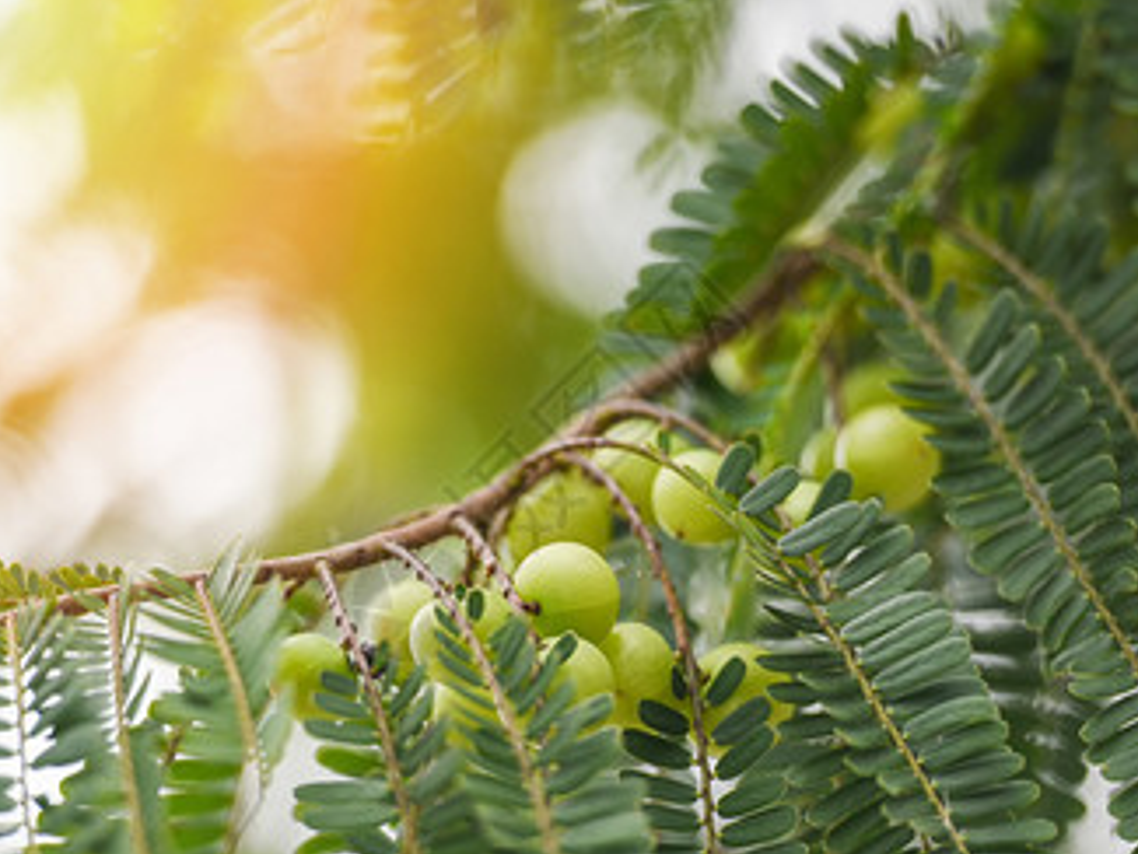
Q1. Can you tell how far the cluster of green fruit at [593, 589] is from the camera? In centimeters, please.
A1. 42.6cm

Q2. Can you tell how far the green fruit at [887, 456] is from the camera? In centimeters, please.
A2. 49.0cm

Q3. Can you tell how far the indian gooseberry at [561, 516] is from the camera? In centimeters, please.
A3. 47.0cm

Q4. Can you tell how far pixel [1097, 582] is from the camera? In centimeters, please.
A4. 43.5cm

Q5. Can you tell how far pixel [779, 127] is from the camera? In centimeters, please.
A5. 54.7cm

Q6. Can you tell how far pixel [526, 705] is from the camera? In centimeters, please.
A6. 38.5cm

